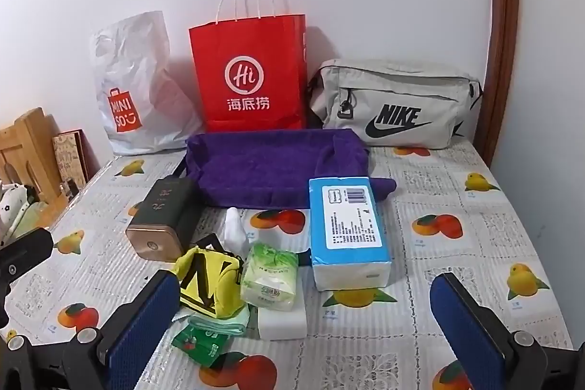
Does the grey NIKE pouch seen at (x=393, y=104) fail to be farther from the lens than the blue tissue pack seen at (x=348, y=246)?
No
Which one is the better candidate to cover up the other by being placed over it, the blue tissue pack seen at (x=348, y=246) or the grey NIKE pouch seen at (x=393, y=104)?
The grey NIKE pouch
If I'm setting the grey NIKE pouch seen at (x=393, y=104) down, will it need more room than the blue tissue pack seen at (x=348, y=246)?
Yes
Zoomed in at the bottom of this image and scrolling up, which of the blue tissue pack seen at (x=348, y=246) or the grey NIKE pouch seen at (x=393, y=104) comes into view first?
The blue tissue pack
